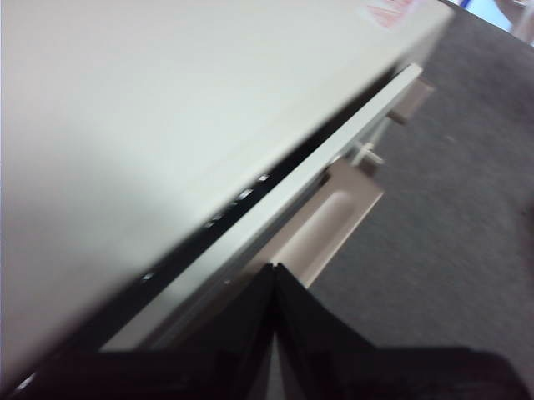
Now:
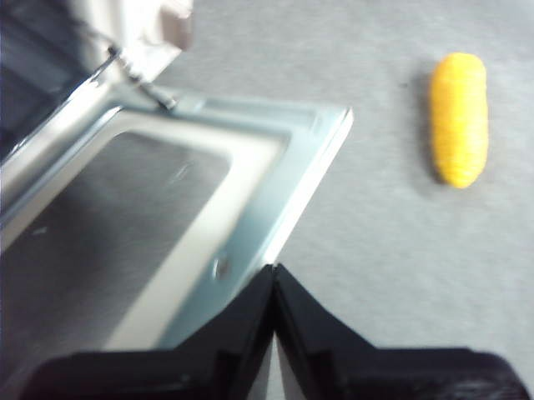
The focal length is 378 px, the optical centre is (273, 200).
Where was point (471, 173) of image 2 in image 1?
out of view
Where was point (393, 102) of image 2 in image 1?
[516, 228]
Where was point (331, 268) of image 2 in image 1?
hidden
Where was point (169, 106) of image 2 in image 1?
hidden
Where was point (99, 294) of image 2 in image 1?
hidden
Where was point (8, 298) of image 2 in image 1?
hidden
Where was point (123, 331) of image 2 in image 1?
hidden
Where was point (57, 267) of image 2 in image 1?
hidden
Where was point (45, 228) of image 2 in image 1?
hidden
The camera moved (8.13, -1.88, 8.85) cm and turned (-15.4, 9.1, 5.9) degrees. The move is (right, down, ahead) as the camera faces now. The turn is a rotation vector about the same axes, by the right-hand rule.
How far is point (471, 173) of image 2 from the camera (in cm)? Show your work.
Match in image 1: out of view, so can't triangulate
Depth ≈ 32.7 cm
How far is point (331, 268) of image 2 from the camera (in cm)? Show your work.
Match in image 1: hidden, so can't triangulate
Depth ≈ 28.9 cm
